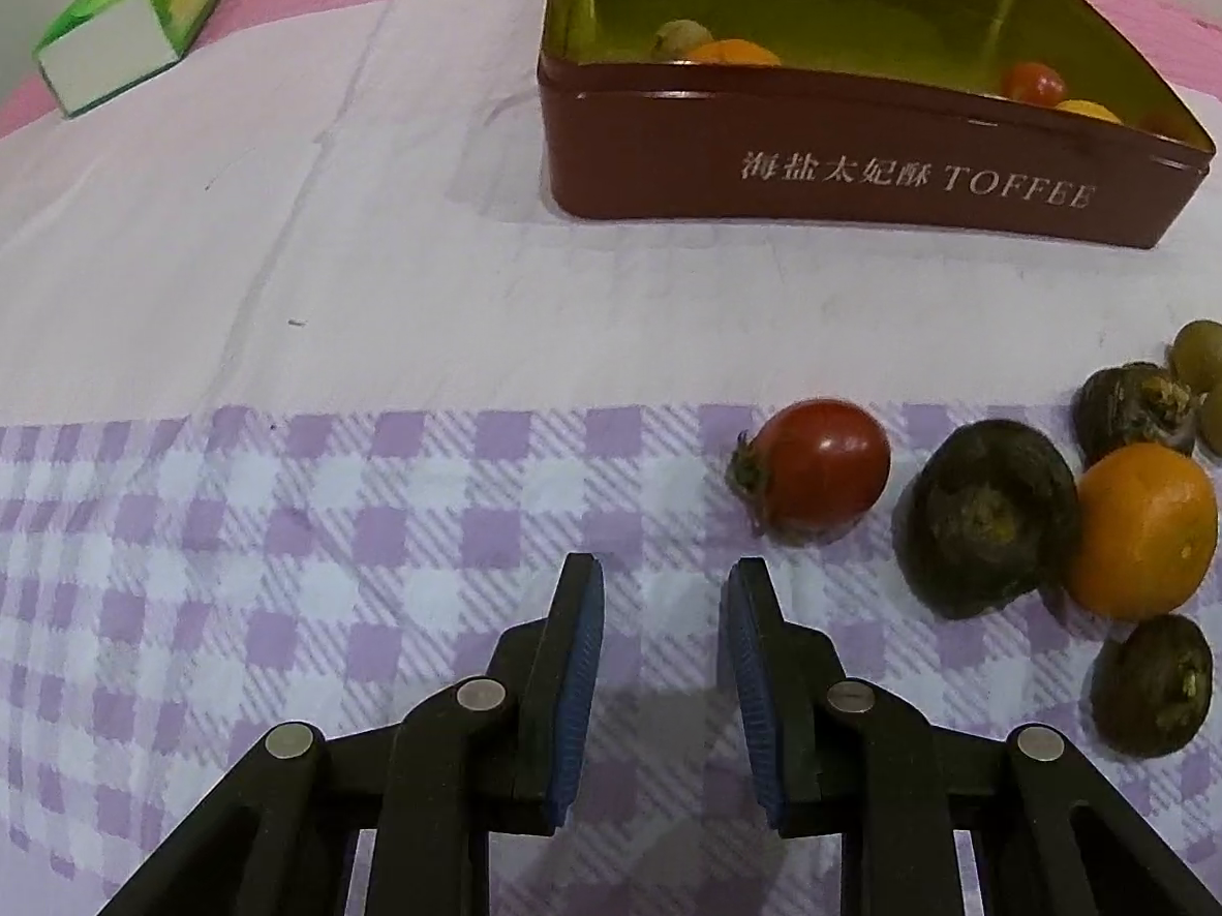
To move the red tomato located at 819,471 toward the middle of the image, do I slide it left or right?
Left
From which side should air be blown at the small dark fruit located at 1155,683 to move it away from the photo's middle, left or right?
Left
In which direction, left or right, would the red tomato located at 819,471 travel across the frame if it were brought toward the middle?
Left
